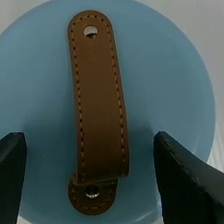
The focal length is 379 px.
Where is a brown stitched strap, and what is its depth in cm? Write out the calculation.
Pixel: (98, 94)
Edge pixels: (98, 12), (98, 214)
Size in pixels = 214 − 12 = 202 px
Real size ≈ 8.3 cm
Depth = focal length × real size / size in pixels = 379 × 8.3 / 202 = 15.6 cm
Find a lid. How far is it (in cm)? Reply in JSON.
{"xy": [12, 83], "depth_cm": 15.9}
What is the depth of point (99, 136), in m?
0.139
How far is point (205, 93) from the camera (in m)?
0.159
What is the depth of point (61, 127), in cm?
15.2
